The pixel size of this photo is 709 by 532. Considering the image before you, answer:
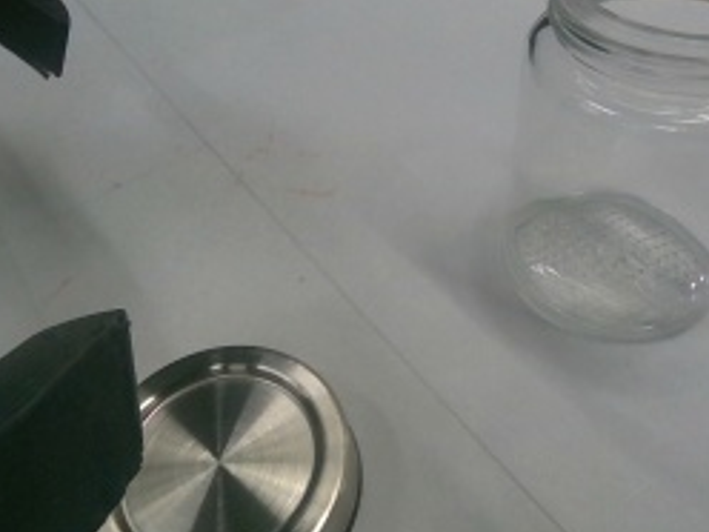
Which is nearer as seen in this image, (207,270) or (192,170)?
(207,270)

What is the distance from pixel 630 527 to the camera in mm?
157

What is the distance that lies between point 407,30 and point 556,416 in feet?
0.75

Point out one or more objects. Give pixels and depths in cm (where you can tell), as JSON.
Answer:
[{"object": "jar", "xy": [678, 135]}, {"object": "lid", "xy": [224, 481], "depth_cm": 16.1}]

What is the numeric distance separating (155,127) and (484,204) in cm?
15.8

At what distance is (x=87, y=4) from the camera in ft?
1.26

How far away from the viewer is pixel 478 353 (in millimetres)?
198

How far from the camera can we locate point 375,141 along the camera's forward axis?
0.900ft

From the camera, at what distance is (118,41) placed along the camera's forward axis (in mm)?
353

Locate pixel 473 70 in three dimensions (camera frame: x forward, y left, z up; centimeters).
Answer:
(30.4, -5.8, 9.5)

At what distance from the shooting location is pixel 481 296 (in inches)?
8.40

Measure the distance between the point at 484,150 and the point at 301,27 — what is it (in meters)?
0.14

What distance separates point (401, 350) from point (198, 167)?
13.1 centimetres

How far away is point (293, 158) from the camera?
273 mm

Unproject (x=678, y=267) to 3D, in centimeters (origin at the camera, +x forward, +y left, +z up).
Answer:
(20.8, -11.2, -0.1)

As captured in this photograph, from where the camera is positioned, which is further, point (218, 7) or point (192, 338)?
point (218, 7)

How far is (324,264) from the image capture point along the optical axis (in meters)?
0.23

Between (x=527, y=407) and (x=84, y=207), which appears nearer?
(x=527, y=407)
